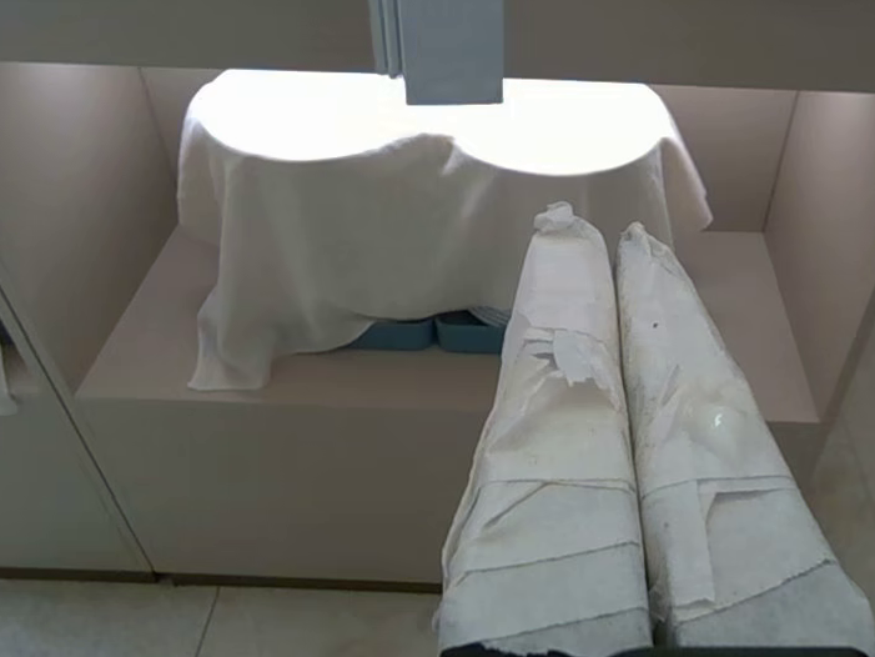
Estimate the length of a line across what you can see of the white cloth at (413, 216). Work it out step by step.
Real span ≈ 58.4 cm
Endpoints: (190, 233), (704, 196)
Span in pixels = sqrt((704 - 190)^2 + (233 - 196)^2) = 515 px
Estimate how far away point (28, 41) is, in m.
0.604
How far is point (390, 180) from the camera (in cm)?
81.1
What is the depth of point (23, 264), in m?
0.787
